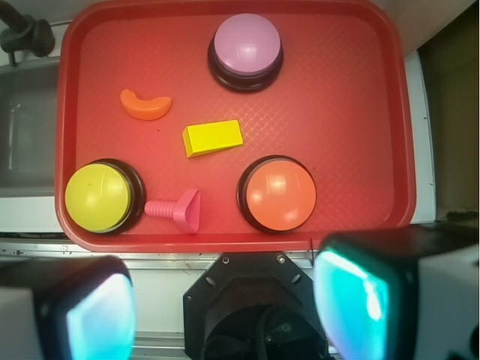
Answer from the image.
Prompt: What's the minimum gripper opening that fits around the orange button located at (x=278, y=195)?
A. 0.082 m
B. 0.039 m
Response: A

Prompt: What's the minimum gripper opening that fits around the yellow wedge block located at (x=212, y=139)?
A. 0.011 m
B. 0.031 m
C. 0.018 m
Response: B

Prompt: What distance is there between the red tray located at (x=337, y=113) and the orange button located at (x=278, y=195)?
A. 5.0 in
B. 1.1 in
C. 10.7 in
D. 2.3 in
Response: A

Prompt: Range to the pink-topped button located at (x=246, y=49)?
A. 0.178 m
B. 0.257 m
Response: B

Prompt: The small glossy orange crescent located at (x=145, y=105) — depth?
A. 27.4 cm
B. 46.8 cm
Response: A

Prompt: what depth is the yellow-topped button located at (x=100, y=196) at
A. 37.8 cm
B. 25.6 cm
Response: B

